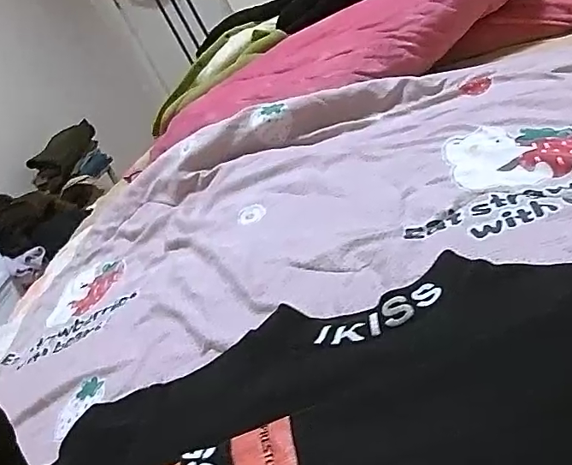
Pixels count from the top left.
Between point (157, 94) and point (545, 153), the one more in the foreground is point (545, 153).
Seen from the camera, point (320, 109) lies at a depth of 75 centimeters.
A string stretched from point (492, 187) to point (459, 372) would measure 22 centimeters.
When point (492, 187) and point (113, 456) are compared by camera distance, the farther is point (492, 187).
Straight-line distance, point (157, 94) to point (23, 117): 122 centimeters.
Comparing point (459, 372) and point (23, 117), the more distant object is point (23, 117).
